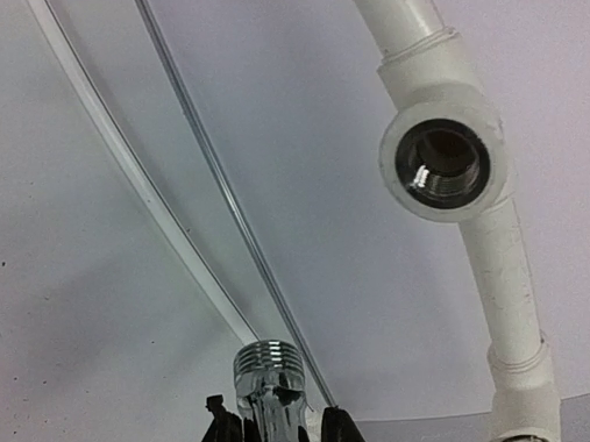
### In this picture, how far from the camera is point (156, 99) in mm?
549 mm

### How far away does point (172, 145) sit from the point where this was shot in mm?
553 mm

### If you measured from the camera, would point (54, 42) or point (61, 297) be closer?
Point (61, 297)

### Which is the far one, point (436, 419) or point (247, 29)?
Point (436, 419)

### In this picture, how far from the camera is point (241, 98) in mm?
605 mm

